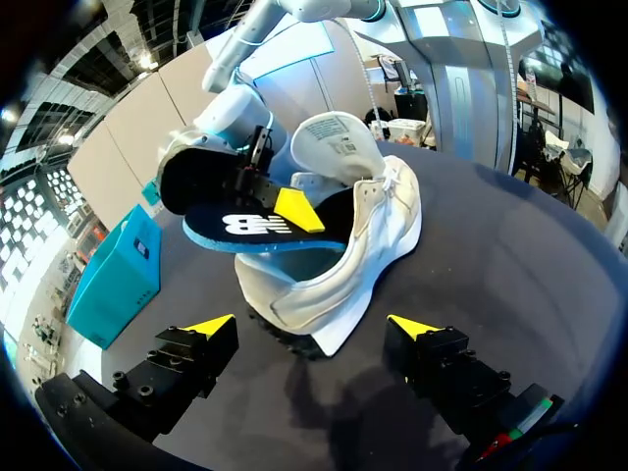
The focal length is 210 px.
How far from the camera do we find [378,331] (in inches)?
7.22

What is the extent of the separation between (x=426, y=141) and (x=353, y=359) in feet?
7.333

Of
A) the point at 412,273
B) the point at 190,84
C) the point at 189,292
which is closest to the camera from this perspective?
the point at 412,273

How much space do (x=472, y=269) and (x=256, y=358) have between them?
0.265 meters

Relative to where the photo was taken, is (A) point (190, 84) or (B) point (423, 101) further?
(B) point (423, 101)

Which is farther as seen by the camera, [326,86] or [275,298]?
[326,86]

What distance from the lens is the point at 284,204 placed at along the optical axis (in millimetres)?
156

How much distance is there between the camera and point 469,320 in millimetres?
150

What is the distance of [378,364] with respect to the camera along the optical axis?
0.524ft

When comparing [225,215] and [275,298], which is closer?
[225,215]

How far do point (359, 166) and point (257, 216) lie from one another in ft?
0.386

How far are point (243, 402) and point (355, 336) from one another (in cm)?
14.3

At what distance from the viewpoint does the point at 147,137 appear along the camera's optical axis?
1.432m

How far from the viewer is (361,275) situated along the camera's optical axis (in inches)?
6.89

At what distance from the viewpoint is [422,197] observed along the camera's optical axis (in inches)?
11.41

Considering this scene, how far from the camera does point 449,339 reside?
2.40 inches

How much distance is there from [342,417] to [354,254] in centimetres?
14.9

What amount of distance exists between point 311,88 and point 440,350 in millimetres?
2501

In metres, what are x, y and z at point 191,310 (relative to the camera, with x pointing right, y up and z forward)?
(-0.197, -0.115, 0.284)

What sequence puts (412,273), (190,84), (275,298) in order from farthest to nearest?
(190,84), (412,273), (275,298)

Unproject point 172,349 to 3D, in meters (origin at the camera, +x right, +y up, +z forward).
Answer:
(-0.055, -0.043, 0.059)

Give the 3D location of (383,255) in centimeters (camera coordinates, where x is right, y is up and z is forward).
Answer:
(6.9, -1.5, 19.3)

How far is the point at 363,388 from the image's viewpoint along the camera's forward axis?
14.8 centimetres
